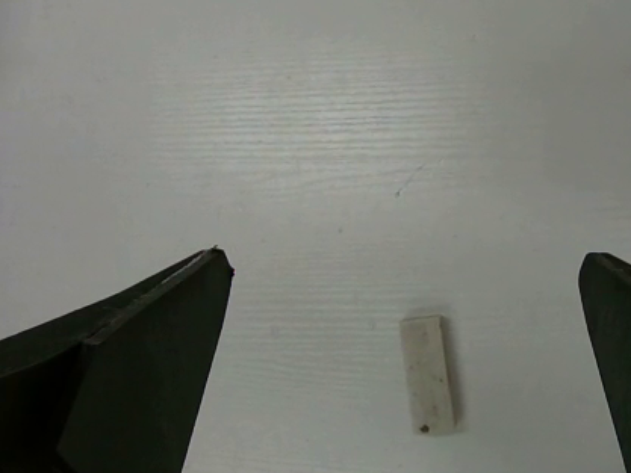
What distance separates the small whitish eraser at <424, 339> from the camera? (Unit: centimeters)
28.7
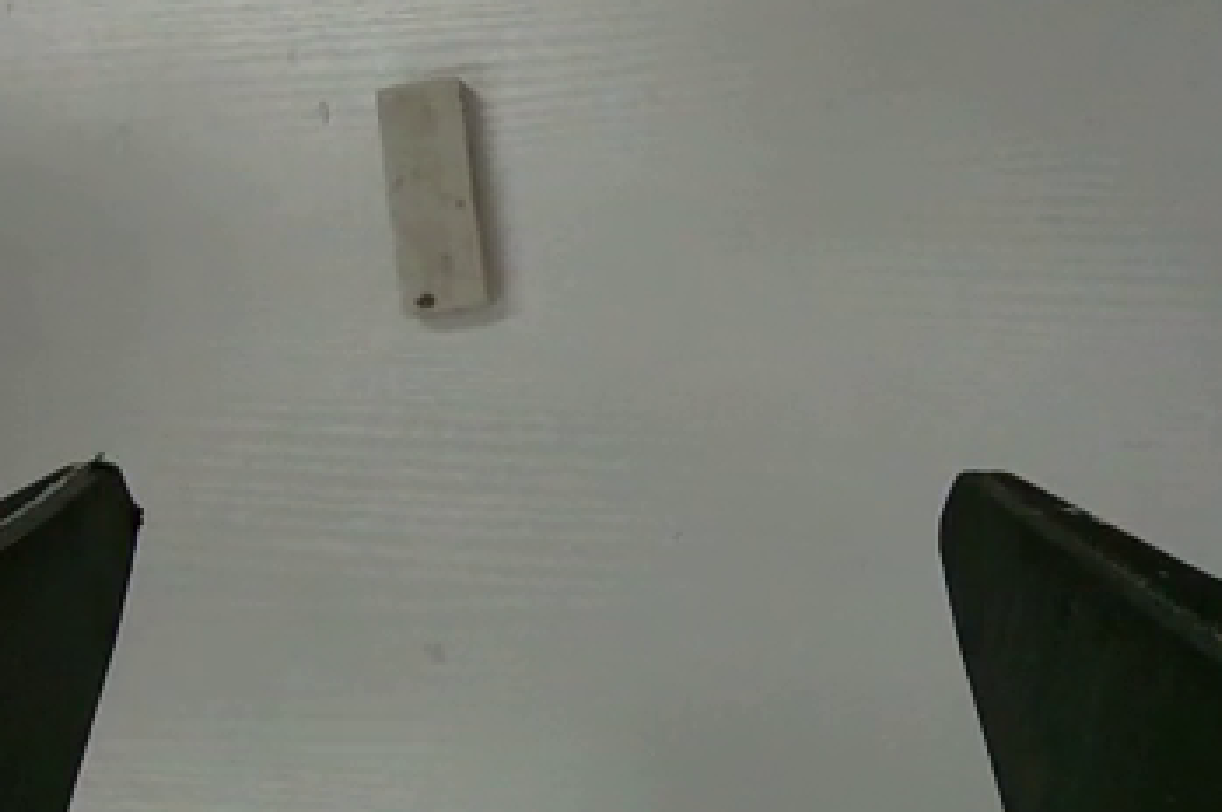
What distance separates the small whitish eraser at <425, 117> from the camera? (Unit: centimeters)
32.0
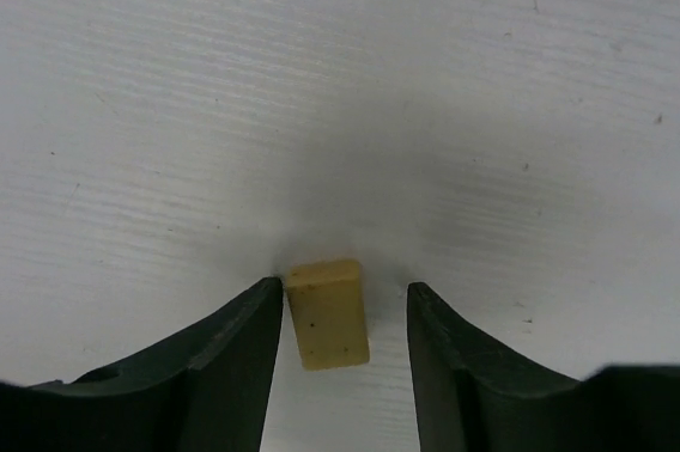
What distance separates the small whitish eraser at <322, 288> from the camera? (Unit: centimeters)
13.9
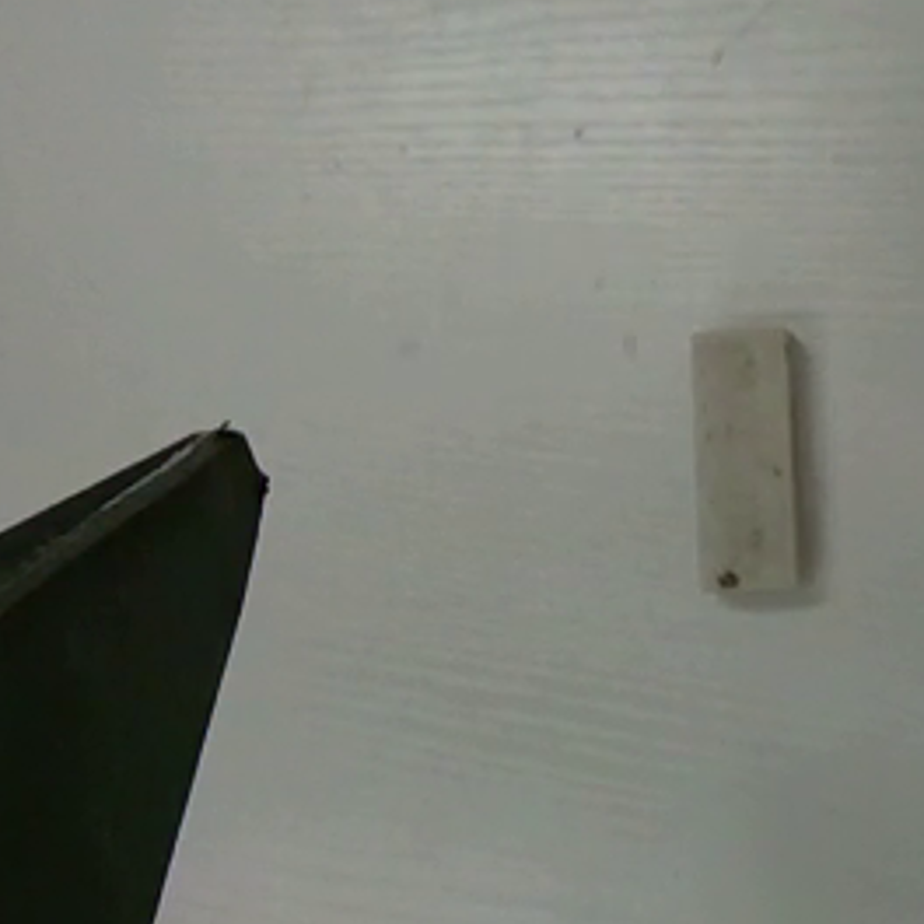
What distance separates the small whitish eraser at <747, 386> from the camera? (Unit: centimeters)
28.8
